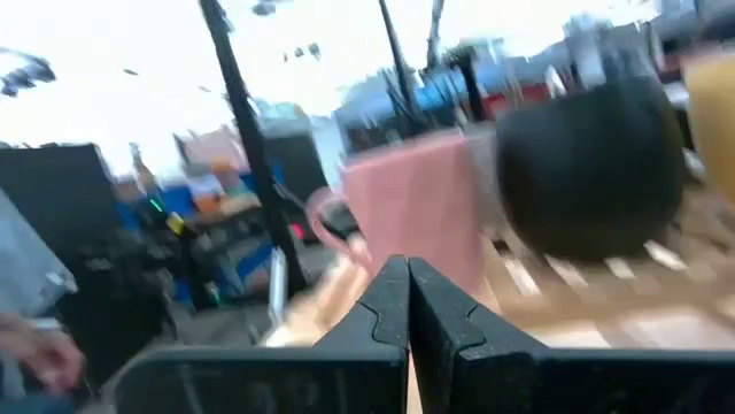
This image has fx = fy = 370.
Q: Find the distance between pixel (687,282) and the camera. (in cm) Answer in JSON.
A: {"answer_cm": 19.8}
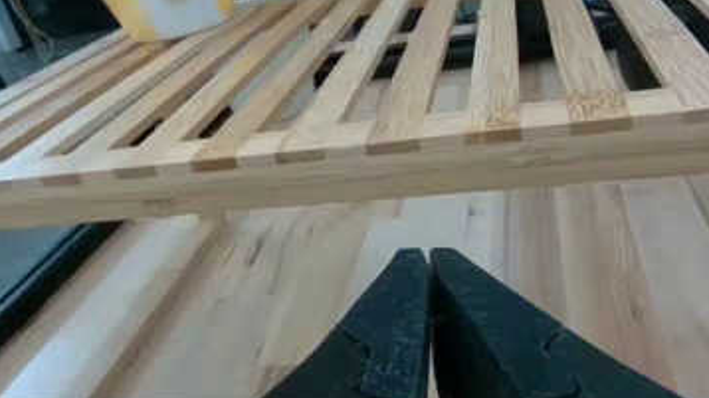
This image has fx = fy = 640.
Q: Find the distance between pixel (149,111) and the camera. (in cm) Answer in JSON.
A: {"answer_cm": 24.8}
